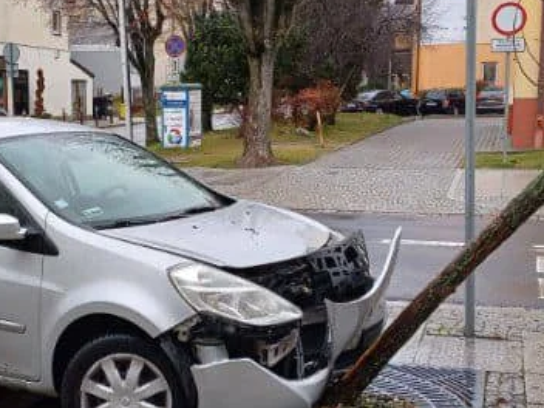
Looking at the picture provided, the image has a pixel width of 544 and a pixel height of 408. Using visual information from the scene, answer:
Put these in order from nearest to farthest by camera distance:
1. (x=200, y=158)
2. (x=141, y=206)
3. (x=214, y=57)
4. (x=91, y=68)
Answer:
(x=141, y=206), (x=200, y=158), (x=214, y=57), (x=91, y=68)

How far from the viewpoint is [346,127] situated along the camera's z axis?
113 feet

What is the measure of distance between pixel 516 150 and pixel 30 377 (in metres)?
20.0

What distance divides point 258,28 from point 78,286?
1600cm

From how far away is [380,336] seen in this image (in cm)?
478

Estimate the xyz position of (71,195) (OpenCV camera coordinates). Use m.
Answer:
(-1.03, -0.04, 4.81)

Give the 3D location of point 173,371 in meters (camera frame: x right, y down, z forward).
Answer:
(-0.43, 0.73, 4.12)

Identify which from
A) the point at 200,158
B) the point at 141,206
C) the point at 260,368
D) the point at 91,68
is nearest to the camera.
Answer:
the point at 260,368

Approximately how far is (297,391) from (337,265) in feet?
2.65

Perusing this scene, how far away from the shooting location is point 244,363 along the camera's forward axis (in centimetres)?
401

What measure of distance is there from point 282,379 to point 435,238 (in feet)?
25.4

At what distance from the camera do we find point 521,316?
7.60 m

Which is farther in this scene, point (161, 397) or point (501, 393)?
point (501, 393)

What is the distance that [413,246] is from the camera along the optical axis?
434 inches

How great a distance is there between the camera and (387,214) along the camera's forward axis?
45.9 feet

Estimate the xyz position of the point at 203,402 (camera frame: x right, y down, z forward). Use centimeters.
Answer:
(-30, 86, 409)

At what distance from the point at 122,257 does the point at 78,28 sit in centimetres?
5558

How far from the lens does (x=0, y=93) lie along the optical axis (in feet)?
137

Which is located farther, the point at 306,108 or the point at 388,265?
the point at 306,108

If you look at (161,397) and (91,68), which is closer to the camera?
(161,397)

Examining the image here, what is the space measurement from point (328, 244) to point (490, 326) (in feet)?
9.05

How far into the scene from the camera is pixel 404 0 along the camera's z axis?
62398 millimetres

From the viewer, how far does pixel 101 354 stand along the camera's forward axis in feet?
14.0
